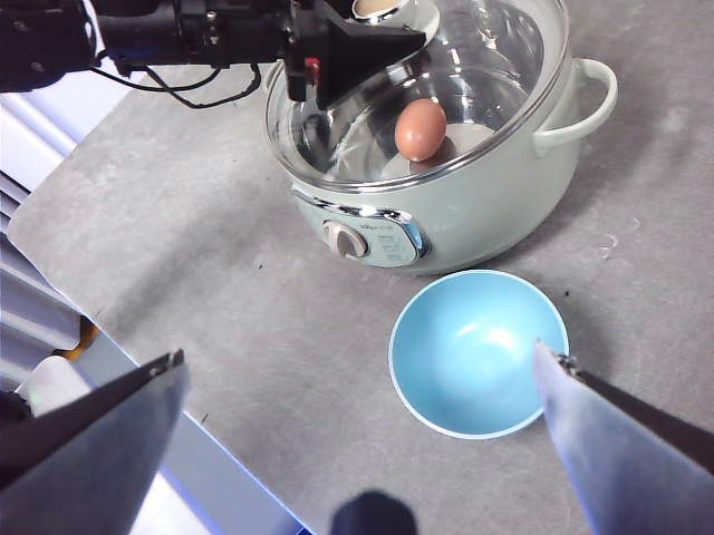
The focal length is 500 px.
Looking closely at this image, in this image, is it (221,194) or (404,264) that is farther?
(221,194)

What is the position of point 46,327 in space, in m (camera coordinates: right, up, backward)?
(-0.953, -0.183, -1.508)

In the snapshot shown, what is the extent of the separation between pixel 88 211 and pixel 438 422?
58.5 centimetres

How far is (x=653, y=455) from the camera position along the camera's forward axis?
0.293ft

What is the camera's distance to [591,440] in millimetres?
107

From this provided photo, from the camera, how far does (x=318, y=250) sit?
0.510 m

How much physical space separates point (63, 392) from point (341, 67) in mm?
461

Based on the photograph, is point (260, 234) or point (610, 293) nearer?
point (610, 293)

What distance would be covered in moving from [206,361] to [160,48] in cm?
29.0

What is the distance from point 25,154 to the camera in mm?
1332

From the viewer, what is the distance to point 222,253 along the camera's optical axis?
0.559 meters

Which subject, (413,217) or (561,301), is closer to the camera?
(413,217)

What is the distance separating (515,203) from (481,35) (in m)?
0.149

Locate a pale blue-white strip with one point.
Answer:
(240, 496)

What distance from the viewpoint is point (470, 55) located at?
1.389 ft

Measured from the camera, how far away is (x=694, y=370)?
1.094ft

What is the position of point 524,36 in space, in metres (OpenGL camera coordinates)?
(0.115, 0.167, -0.367)

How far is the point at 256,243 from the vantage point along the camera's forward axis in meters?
0.548
